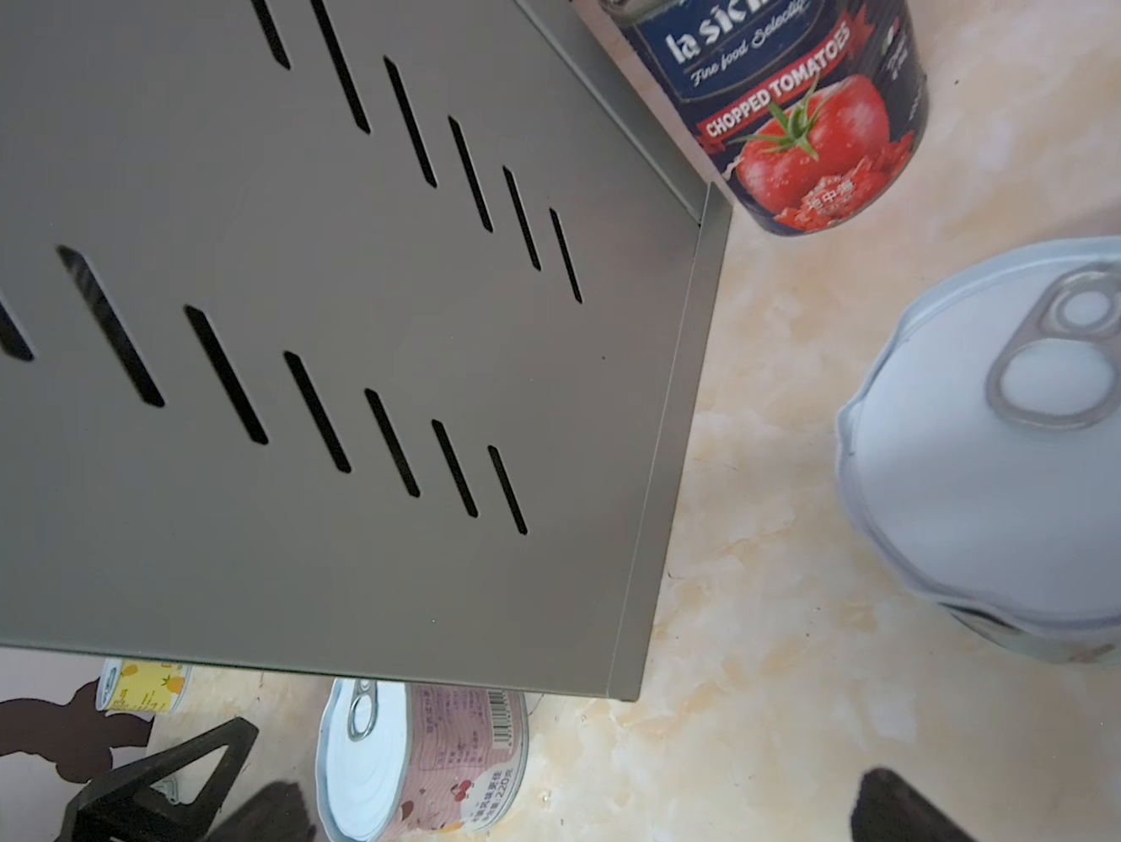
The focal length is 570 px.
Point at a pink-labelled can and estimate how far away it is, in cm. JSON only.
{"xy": [424, 750], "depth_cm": 21.9}
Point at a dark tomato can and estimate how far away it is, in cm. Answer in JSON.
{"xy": [795, 82], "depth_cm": 17.4}
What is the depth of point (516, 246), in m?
0.176
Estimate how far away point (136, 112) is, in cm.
10.9
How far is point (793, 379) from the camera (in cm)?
21.7
